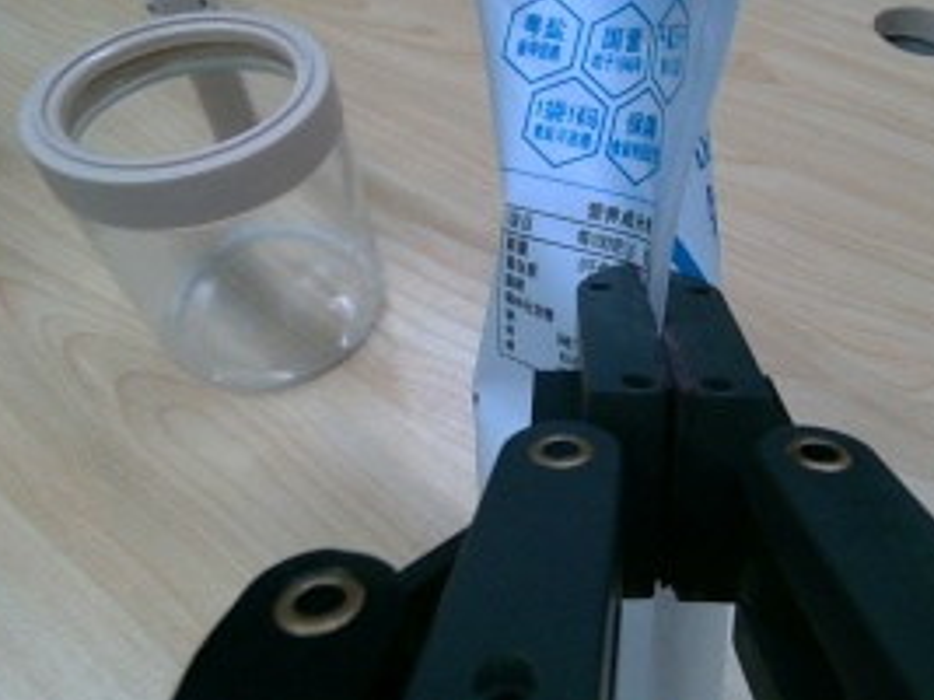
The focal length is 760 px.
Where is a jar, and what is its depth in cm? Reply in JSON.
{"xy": [180, 124], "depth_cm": 23.6}
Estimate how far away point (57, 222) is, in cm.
29.7
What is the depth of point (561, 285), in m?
0.135
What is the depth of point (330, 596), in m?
0.061
